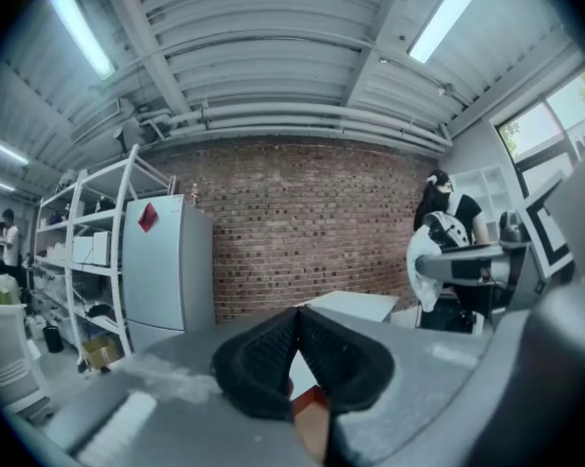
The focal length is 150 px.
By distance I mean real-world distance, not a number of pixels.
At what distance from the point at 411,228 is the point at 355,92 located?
5.309 ft

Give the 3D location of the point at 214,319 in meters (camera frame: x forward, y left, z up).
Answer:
(1.174, 0.697, -0.775)

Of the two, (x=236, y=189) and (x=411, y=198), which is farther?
(x=411, y=198)

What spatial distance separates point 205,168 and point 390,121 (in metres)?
2.09

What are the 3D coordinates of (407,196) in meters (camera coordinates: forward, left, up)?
(1.577, -1.424, 0.442)

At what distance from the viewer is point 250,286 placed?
1318mm

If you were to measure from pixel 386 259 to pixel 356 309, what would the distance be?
0.85 m

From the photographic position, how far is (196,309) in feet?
2.94

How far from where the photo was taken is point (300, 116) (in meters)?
1.30

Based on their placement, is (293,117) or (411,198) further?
(411,198)

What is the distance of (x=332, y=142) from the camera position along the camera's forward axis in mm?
1589

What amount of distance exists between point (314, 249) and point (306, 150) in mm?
1077

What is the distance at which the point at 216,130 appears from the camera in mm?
1301

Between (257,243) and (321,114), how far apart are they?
4.953 ft

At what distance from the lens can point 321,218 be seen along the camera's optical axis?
1.45m

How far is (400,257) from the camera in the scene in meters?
1.47

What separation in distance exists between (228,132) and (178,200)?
1.14 m

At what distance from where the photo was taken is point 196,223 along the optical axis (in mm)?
989

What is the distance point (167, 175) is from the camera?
1387 millimetres

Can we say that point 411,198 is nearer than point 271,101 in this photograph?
No

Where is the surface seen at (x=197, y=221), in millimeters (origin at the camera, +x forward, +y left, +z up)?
(1003, 700, 81)
